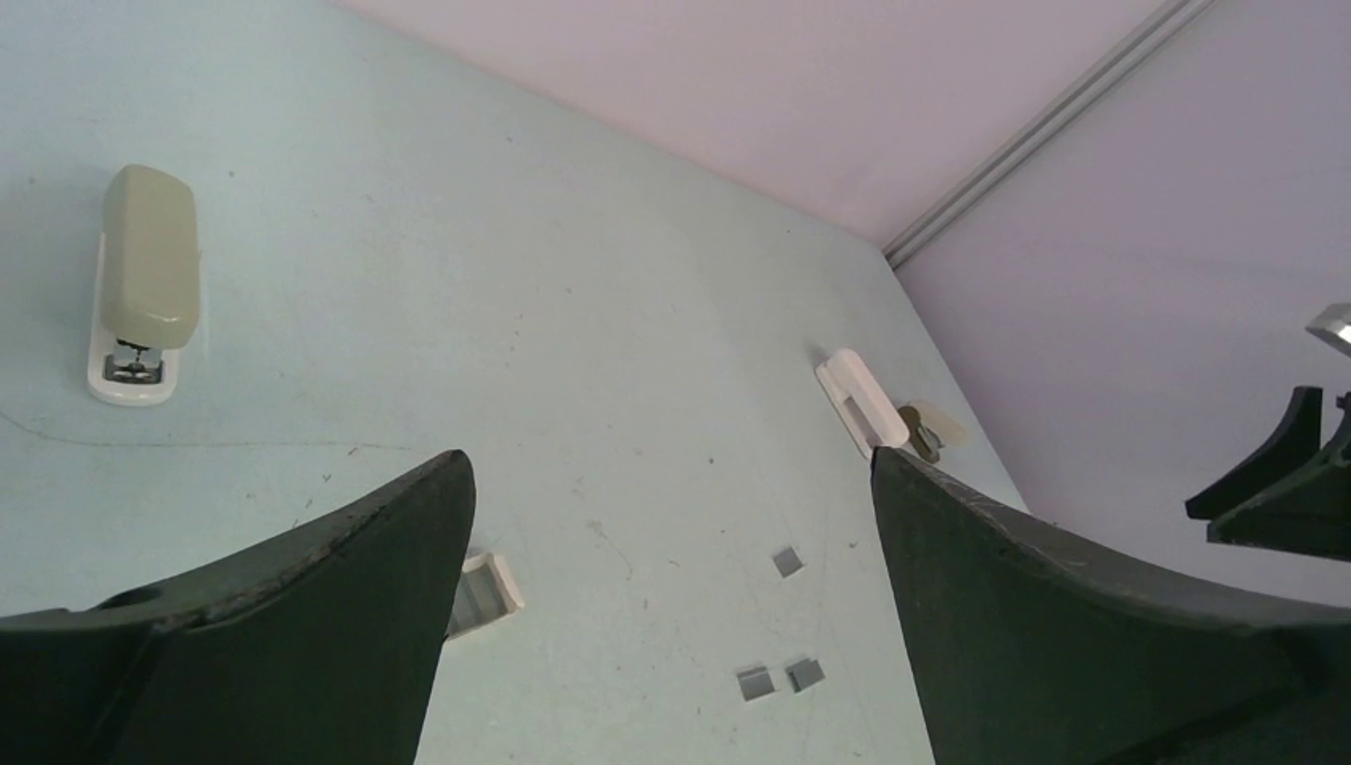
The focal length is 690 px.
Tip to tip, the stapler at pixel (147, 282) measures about 11 cm.
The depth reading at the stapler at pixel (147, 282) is 26 cm.
